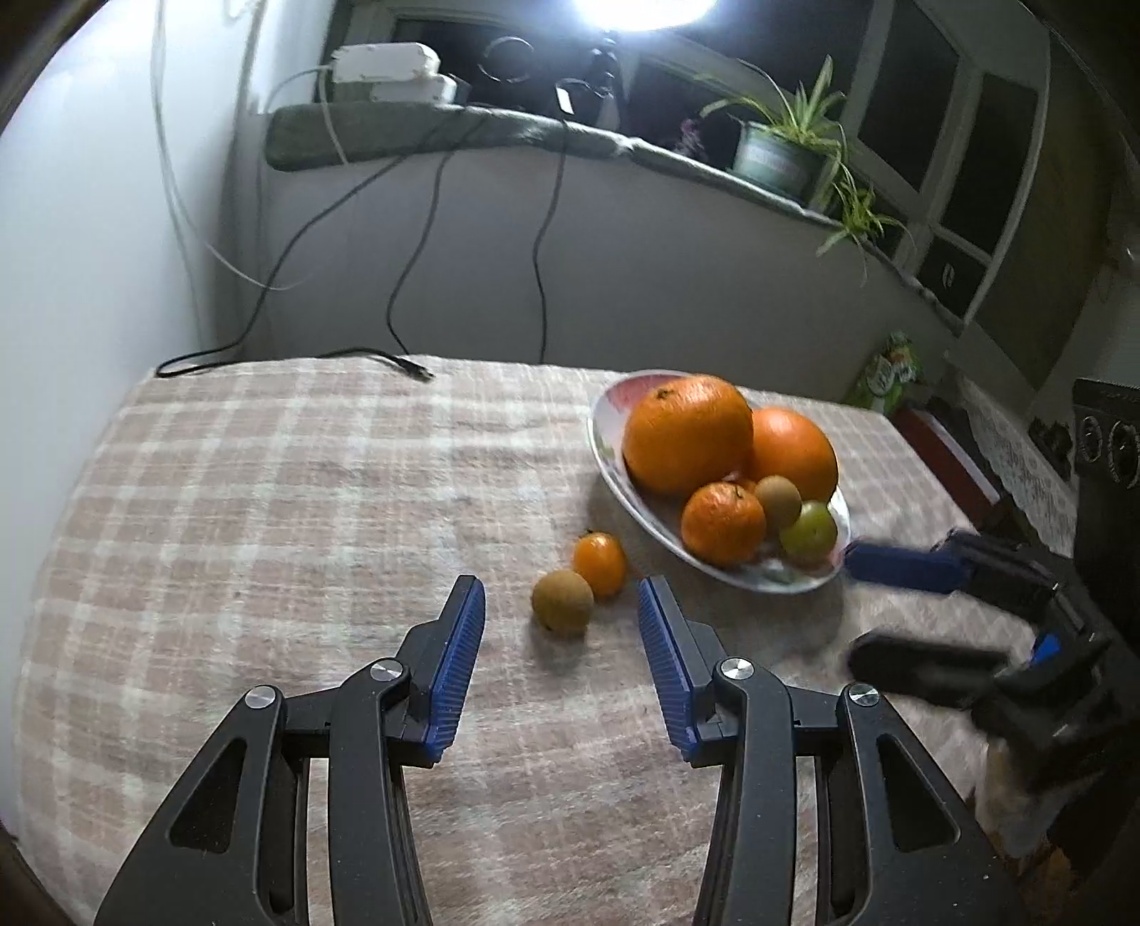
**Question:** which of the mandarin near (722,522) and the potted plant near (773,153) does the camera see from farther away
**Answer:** the potted plant

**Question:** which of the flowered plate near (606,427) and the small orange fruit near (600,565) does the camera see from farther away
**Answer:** the flowered plate

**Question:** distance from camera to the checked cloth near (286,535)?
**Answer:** 17.6 cm

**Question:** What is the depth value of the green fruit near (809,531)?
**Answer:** 19.7 cm

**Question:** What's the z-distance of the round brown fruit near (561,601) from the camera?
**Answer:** 17.2 cm

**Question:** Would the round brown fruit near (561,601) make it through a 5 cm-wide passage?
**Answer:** yes

